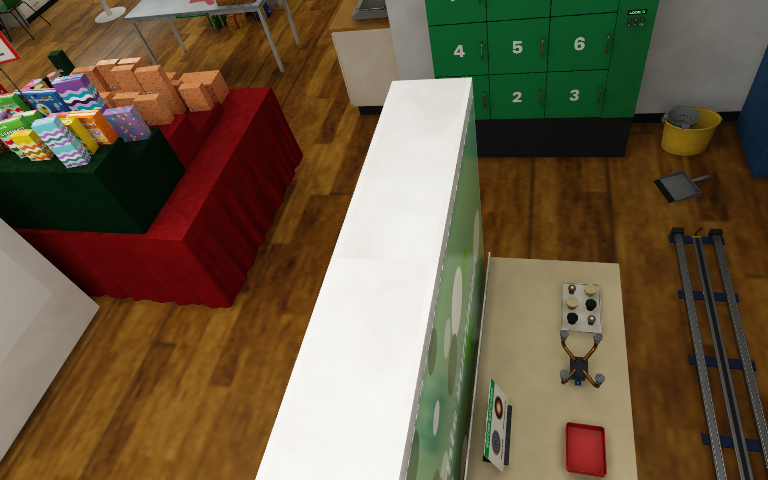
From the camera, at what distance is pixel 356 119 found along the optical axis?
4999 millimetres

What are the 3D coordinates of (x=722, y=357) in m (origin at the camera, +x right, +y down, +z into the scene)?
(1.895, 0.658, 2.849)

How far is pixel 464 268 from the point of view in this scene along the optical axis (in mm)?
1948

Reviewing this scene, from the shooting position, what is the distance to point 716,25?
11.528 ft

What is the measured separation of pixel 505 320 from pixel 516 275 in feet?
0.871

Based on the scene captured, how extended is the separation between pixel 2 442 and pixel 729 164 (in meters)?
5.375

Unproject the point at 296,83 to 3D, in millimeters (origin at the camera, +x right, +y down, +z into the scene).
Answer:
(-971, -1736, 5645)

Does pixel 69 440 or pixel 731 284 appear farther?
pixel 69 440

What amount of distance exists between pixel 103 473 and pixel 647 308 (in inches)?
138.14

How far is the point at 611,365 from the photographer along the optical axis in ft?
7.079

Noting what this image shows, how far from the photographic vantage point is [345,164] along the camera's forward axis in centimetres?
459.0

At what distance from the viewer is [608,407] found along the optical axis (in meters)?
2.051

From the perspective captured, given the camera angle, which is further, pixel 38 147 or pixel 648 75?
pixel 648 75

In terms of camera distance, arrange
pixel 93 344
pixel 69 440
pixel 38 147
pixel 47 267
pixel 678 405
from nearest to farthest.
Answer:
pixel 678 405 < pixel 38 147 < pixel 69 440 < pixel 47 267 < pixel 93 344

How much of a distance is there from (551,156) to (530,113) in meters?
0.476

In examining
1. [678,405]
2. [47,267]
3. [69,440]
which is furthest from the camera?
[47,267]

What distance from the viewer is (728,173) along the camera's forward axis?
3704 millimetres

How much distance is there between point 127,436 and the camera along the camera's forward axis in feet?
10.708

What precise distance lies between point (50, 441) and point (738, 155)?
5.236 m

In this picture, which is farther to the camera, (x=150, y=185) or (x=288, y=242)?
(x=288, y=242)

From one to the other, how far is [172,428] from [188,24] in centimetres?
600.7

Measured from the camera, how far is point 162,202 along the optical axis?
350.1 cm

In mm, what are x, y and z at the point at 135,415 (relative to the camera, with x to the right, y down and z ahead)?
(-1636, 1156, 3351)
